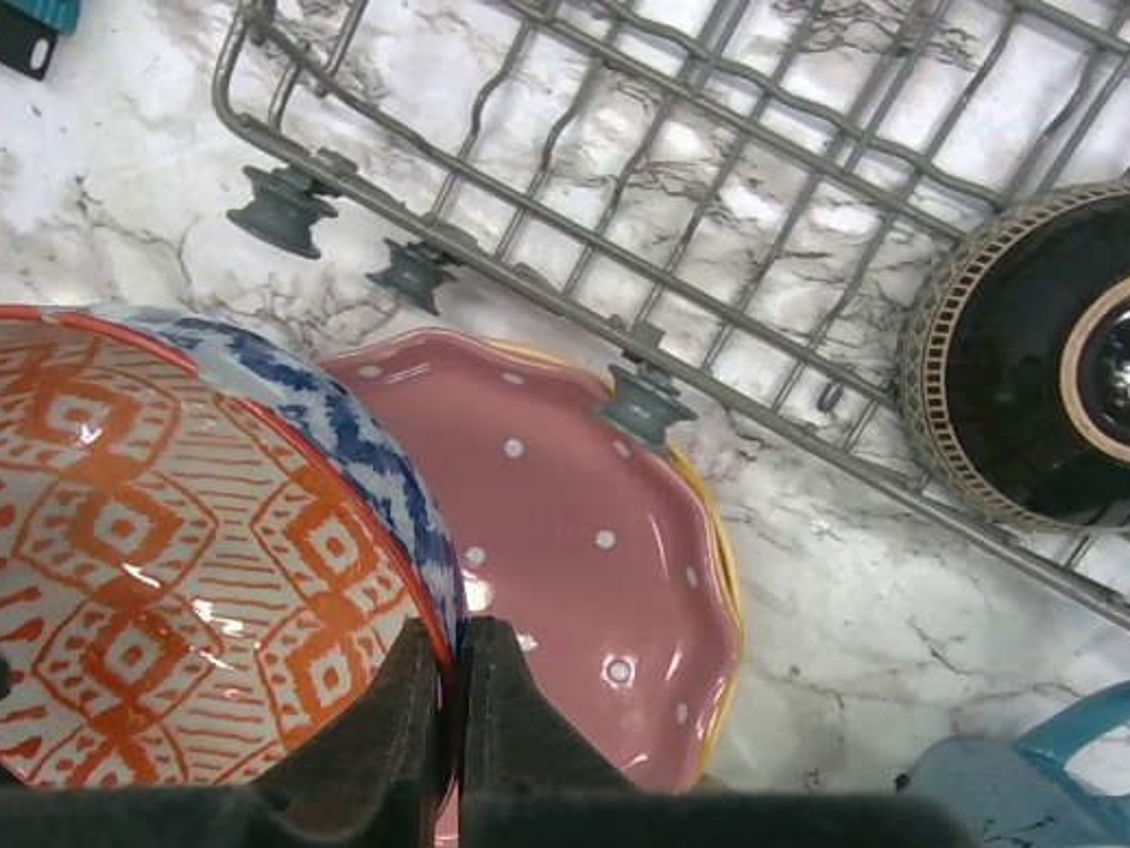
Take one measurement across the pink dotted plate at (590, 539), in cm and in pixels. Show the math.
True span ≈ 15.7 cm
Opposite edges: (399, 336), (726, 703)
Span in pixels = √((726 - 399)² + (703 - 336)²) = 492 px
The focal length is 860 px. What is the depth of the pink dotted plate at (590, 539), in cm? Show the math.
Distance = focal length × true span / span in pixels = 860 × 15.7 / 492 = 27.4 cm
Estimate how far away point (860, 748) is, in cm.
32.9
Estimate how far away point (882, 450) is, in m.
0.309
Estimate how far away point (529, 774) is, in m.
0.081
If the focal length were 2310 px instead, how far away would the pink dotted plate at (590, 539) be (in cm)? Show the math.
Distance = focal length × true span / span in pixels = 2310 × 15.7 / 492 = 73.7 cm
